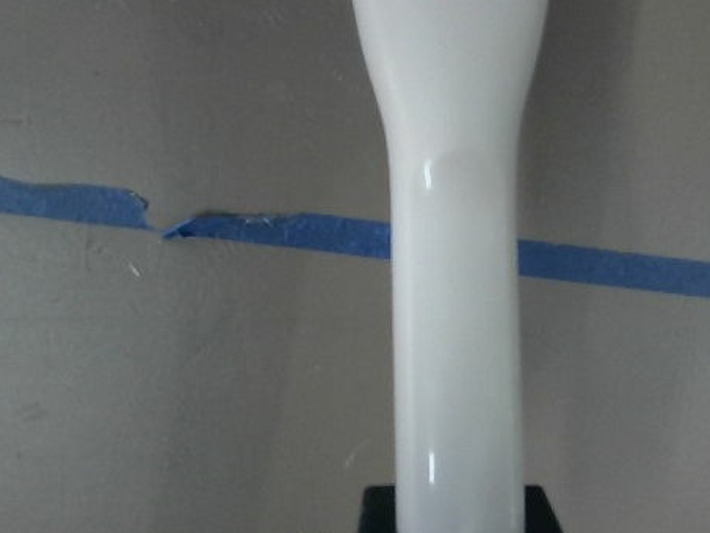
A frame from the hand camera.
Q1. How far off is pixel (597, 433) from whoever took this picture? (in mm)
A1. roughly 203 mm

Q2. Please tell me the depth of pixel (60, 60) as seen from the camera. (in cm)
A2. roughly 18.1 cm

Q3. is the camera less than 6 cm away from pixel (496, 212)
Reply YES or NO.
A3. NO

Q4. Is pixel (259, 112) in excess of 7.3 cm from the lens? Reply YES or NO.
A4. YES

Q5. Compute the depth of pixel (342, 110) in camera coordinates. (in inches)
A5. roughly 7.2 in

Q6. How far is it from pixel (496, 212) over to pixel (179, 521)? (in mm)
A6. roughly 143 mm

